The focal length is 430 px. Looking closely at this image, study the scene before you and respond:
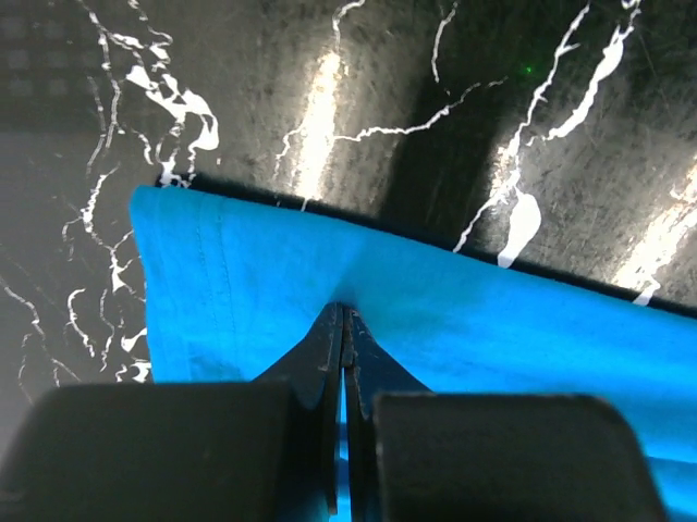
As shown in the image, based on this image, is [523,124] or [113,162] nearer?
[523,124]

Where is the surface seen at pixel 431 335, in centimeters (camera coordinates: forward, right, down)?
(14.2, 2.7, 2.4)

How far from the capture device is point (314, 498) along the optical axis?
0.060 metres

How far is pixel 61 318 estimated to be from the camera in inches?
7.30

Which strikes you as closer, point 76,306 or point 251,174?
point 251,174

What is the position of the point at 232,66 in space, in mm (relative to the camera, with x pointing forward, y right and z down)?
(116, -32, -55)

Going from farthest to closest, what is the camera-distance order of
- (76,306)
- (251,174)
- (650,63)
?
1. (76,306)
2. (251,174)
3. (650,63)

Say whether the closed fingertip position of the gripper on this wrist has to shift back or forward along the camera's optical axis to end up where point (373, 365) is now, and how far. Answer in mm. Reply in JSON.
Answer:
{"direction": "back", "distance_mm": 57}

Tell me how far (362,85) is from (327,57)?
1.1 centimetres

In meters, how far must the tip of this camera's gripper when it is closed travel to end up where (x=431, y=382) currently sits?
0.039

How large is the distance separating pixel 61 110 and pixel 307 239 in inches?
3.47

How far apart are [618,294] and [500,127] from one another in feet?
0.210

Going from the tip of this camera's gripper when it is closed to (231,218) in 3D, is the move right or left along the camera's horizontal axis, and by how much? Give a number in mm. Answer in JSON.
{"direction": "left", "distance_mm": 35}

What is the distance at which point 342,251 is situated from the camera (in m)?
0.134

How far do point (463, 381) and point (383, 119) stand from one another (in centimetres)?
9.3

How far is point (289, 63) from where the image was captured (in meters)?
0.113

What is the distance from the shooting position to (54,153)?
5.58 inches

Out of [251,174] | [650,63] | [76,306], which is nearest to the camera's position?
[650,63]

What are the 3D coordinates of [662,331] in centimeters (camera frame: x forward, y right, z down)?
(12.5, 9.3, 2.0)

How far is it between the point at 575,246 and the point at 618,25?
0.057 metres

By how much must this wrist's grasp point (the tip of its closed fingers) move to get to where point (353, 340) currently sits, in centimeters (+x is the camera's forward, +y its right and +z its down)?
(-3.9, 0.3, 0.0)

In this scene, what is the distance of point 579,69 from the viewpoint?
101mm

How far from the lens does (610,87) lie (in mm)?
101

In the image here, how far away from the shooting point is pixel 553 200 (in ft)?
0.387

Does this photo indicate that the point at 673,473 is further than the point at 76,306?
No

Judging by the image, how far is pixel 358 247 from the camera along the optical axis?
0.132m

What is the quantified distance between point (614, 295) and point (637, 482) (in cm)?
11.7
